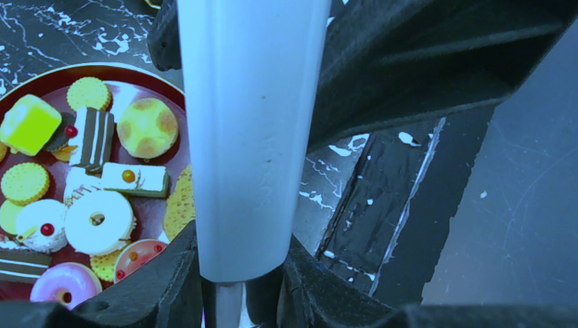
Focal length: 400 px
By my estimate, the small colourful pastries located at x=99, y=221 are 399 mm from the camera.
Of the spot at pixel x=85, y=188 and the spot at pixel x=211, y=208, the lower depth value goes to the spot at pixel x=211, y=208.
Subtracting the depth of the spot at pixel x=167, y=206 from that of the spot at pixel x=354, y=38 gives -336 mm.
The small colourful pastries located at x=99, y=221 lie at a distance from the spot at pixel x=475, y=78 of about 385 mm.
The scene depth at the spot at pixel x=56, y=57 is 461 mm.
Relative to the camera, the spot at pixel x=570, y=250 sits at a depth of 487 mm.
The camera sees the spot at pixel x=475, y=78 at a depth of 118 mm.
